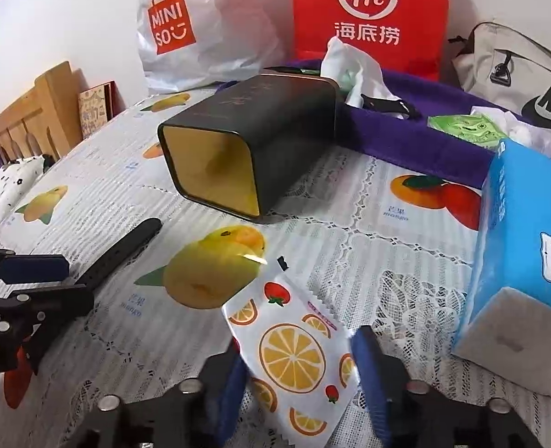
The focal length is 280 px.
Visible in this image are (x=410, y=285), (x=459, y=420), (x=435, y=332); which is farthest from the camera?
(x=410, y=285)

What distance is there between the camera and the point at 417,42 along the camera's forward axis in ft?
0.994

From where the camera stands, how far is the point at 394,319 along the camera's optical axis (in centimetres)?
12.1

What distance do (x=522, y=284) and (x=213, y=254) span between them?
15.3 cm

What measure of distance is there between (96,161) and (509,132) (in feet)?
1.494

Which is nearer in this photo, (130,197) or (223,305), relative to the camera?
(223,305)

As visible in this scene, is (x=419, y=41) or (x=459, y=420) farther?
(x=419, y=41)

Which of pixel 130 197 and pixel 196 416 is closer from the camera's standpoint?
pixel 196 416

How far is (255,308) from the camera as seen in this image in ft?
0.395

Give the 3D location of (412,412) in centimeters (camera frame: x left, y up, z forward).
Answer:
(-3.7, -5.2, 5.9)

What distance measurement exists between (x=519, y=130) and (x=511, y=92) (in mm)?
142

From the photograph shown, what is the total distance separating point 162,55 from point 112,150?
0.640 feet

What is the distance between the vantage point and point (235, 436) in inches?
3.47

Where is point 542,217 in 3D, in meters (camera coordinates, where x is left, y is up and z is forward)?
(-0.121, 0.008, 0.086)

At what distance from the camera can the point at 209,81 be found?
0.401m

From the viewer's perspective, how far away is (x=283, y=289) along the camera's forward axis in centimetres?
12.9

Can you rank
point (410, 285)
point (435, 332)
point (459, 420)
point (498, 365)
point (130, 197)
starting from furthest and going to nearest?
1. point (130, 197)
2. point (410, 285)
3. point (435, 332)
4. point (498, 365)
5. point (459, 420)

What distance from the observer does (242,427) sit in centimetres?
9.1

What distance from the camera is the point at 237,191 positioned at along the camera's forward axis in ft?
0.550

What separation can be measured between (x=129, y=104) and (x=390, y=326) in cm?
84.3

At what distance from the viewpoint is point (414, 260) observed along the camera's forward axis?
0.146m

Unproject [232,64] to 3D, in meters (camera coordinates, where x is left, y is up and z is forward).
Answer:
(0.070, 0.245, 0.379)

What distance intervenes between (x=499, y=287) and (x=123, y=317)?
174 mm
